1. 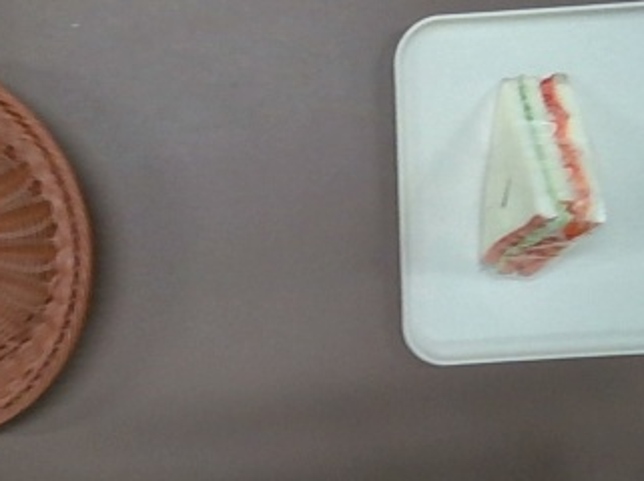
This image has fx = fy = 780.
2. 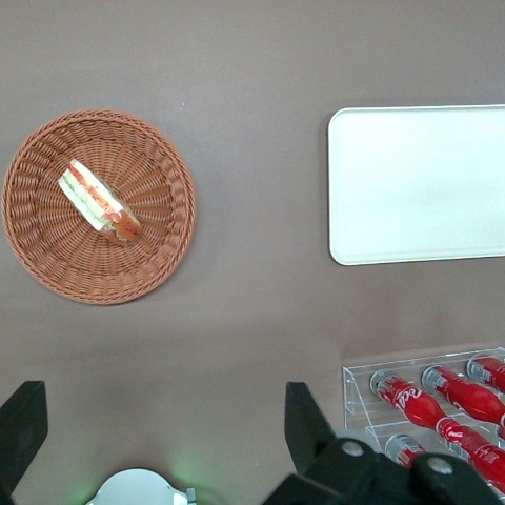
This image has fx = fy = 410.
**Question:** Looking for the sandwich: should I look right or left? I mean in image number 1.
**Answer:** right

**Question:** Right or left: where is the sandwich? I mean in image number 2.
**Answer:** left

